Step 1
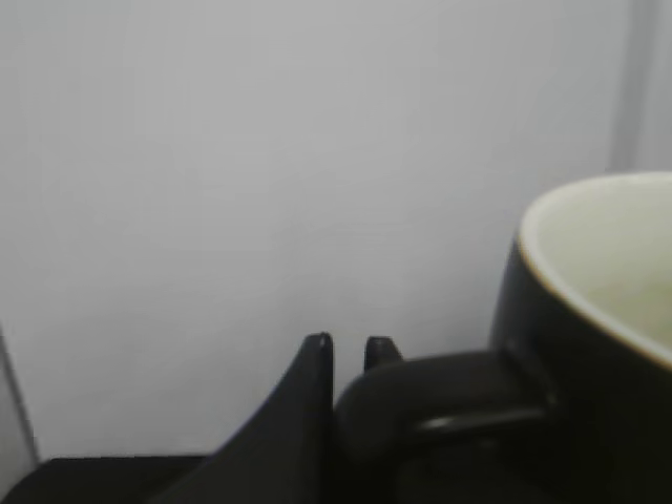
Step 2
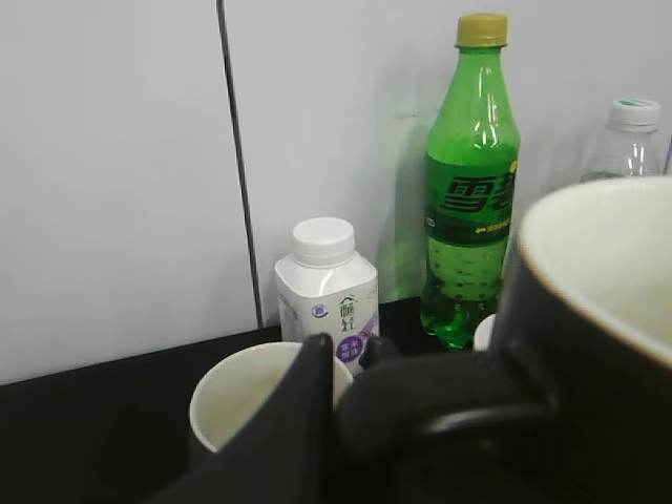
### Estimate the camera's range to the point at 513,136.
Roughly 34.0 centimeters.

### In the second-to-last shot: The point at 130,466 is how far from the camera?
Roughly 41.5 centimeters.

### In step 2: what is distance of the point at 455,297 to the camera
Roughly 38.6 centimeters.

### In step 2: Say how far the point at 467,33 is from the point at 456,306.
Roughly 19.0 centimeters.

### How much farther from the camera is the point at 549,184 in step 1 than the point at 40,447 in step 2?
5.1 centimeters.

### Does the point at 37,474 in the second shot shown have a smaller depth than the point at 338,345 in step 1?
Yep.

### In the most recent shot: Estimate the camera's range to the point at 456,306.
Roughly 38.9 centimeters.

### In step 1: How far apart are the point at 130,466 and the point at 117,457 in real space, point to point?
Roughly 2.5 centimeters.

